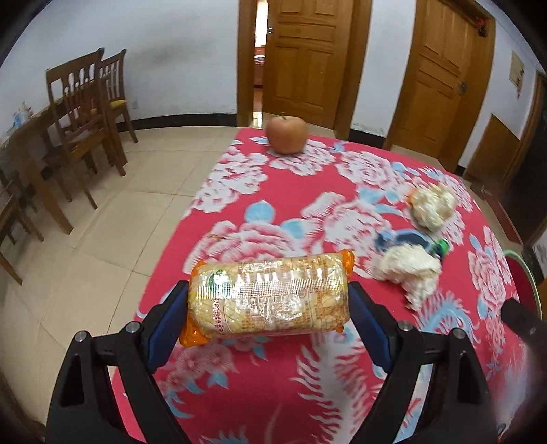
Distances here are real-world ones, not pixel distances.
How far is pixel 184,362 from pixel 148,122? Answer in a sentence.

Measured point to point, pixel 184,362 and pixel 148,122 are 8 feet apart.

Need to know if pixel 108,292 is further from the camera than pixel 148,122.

No.

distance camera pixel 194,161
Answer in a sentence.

The camera sees pixel 194,161 at a depth of 4 feet.

